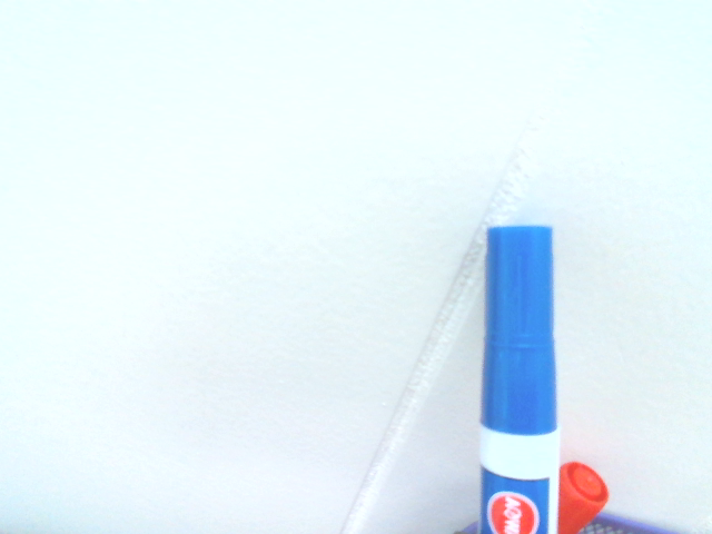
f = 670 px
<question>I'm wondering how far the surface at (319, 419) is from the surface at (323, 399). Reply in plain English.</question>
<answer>Roughly 0.9 centimetres.</answer>
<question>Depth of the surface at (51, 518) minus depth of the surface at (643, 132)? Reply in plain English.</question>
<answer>11.0 centimetres farther.</answer>
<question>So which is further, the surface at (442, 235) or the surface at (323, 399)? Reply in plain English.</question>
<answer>The surface at (323, 399) is further away.</answer>
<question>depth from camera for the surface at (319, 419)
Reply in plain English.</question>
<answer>Around 20.9 centimetres.</answer>
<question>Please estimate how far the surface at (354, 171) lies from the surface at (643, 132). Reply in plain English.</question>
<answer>About 6.4 centimetres, straight-line.</answer>
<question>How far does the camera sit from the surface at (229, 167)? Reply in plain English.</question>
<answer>The depth is 16.2 centimetres.</answer>
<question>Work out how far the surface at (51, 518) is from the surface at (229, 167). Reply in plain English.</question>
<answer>My estimate is 17.4 centimetres.</answer>
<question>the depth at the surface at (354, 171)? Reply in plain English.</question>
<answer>Close to 15.9 centimetres.</answer>
